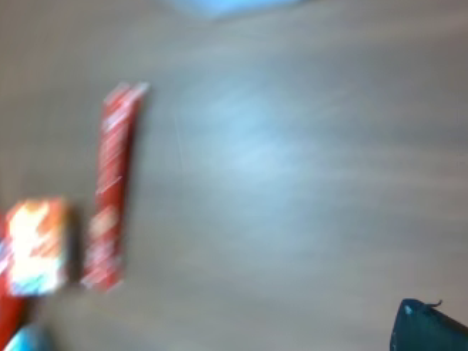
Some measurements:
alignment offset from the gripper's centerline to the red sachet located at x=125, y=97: 3.7 cm left, 4.2 cm down
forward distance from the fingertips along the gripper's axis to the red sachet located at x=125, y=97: 27.8 cm
